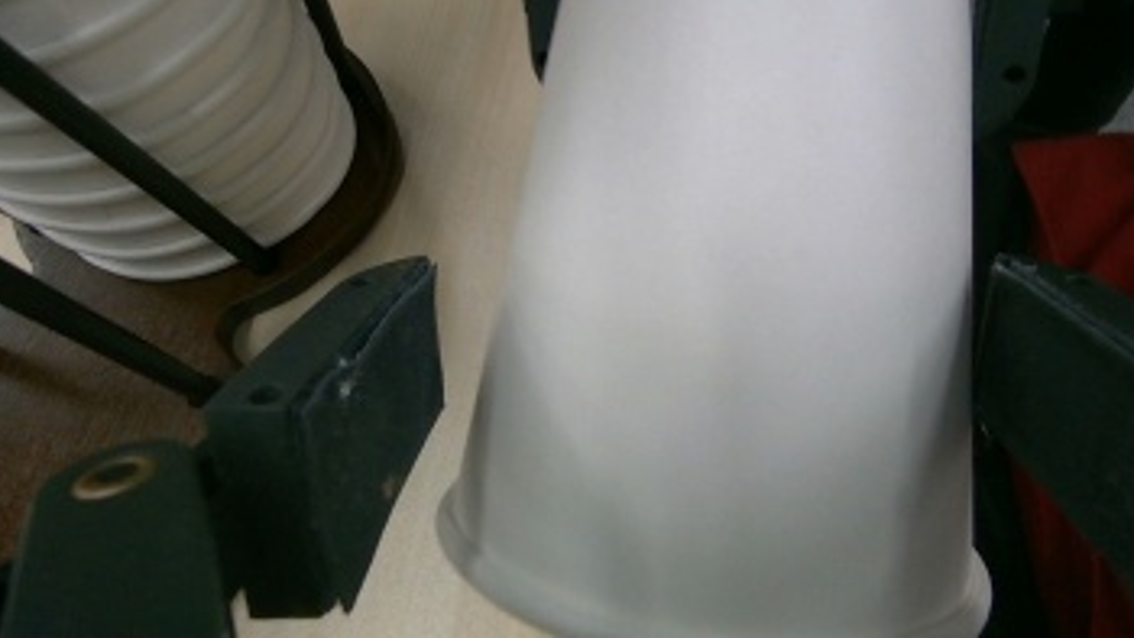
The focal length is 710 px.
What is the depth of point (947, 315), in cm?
7.9
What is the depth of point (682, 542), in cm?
7.1
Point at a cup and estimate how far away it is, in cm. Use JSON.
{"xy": [746, 267], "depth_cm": 7.3}
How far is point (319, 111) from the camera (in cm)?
19.0
